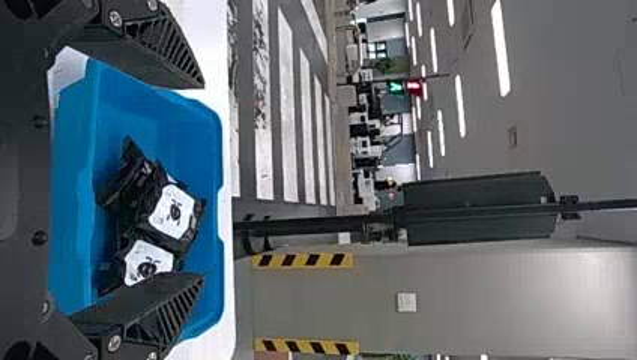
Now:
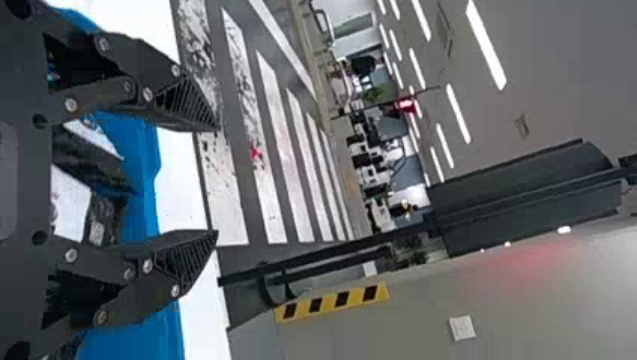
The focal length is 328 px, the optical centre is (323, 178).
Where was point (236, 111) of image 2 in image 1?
[248, 69]
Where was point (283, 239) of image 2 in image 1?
[270, 196]
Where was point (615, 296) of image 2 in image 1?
[535, 300]
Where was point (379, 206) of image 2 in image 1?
[365, 177]
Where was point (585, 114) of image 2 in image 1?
[566, 140]
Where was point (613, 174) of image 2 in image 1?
[553, 208]
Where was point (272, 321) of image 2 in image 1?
[248, 266]
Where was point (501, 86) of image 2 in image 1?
[503, 92]
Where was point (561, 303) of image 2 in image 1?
[492, 298]
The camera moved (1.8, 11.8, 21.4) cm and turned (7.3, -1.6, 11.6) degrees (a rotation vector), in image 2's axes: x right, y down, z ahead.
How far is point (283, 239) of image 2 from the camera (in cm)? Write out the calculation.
Same point in image 1: (270, 196)
Lens distortion: small
Corrected for the turn = (270, 196) rotated by (-7.3, 1.6, -11.6) degrees = (287, 248)
Disparity in y = 248 − 239 = 9 px, too small to triangulate
Depth ≈ 284.0 cm
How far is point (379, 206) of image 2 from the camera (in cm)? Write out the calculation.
Same point in image 1: (365, 177)
Lens distortion: small
Corrected for the turn = (365, 177) rotated by (-7.3, 1.6, -11.6) degrees = (378, 209)
Disparity in y = 209 − 206 = 3 px, too small to triangulate
Depth ≈ 954.2 cm
